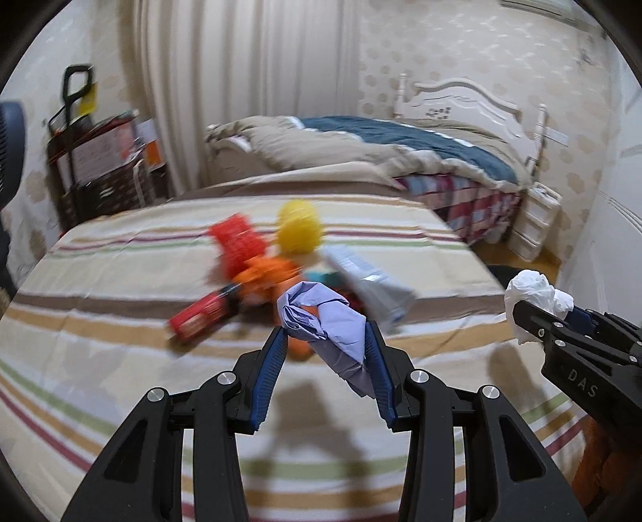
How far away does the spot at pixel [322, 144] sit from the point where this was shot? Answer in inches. 22.8 inches
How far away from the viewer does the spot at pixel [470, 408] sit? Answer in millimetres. 61 millimetres
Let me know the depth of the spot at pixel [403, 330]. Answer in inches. 7.9 inches
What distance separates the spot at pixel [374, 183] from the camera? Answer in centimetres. 43.2 centimetres
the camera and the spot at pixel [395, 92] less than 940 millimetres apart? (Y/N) N
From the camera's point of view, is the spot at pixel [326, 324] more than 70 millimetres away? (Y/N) Y
